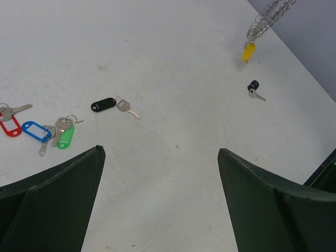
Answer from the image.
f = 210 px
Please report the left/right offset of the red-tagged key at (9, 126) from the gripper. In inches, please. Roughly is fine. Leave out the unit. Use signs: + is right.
-10
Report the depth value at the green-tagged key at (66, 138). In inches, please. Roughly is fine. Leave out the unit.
14
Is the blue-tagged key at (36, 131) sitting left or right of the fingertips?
left
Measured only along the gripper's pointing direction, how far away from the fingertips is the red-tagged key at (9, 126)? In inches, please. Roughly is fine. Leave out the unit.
5
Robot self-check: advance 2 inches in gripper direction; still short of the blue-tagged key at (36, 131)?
Yes.
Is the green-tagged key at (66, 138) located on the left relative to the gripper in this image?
Yes.
